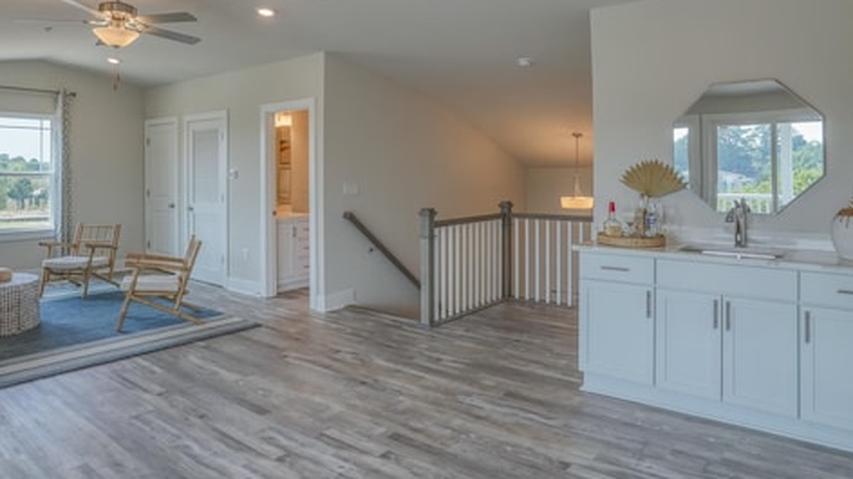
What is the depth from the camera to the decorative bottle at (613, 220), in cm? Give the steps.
Edge pixels: (612, 200), (612, 236)
Physical span across the line of sight ≈ 25.0 cm
Apparent span = 236 - 200 = 36 px
Focal length ≈ 570 px
Distance = focal length · physical span / apparent span = 570 · 25.0 / 36 = 395.8 cm
